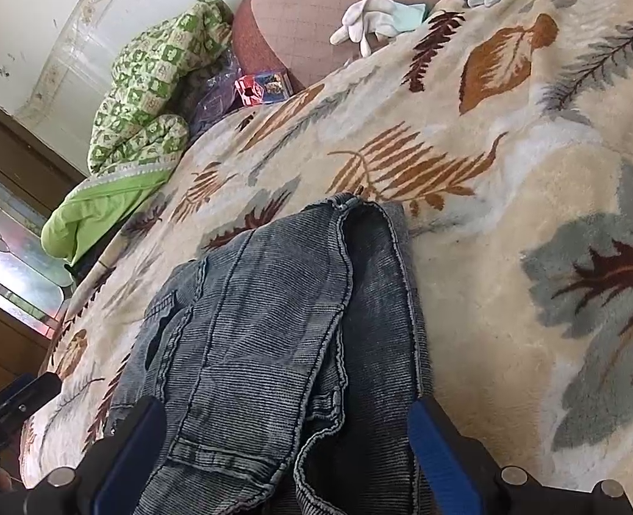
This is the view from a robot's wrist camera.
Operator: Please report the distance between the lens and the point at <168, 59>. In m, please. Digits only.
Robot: 0.648
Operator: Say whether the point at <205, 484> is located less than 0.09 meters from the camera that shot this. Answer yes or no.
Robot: no
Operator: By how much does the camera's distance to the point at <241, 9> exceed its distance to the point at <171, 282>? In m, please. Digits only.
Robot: 0.381
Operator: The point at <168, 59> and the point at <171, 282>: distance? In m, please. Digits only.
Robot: 0.595
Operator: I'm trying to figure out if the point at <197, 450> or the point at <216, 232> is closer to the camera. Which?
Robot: point at <197, 450>
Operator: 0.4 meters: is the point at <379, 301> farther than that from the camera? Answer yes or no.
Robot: no
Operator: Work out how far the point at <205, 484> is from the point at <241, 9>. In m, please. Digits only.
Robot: 0.825
